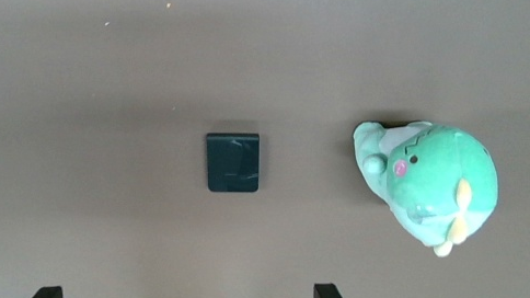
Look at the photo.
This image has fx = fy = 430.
What left-right shift would put the TCP in line with the green plush dinosaur (millimetres)? Format: JSON Count right as positive.
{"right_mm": 220}

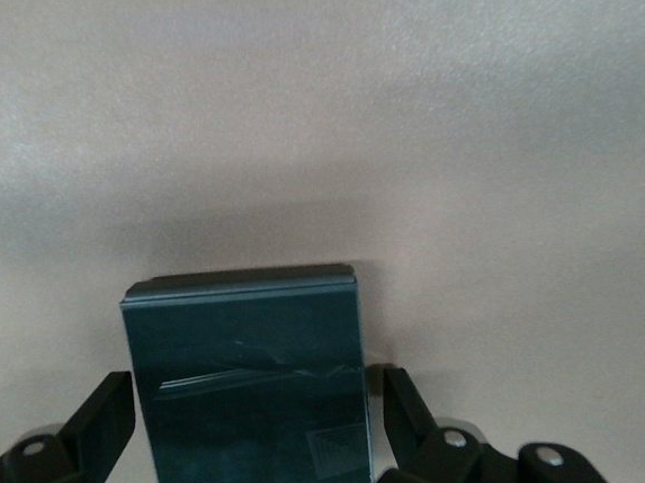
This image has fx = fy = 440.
What left-right shift would put the TCP in line with the glossy black phone at pixel x=245, y=376 (millimetres)? Format: JSON Positive means right.
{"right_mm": -2}

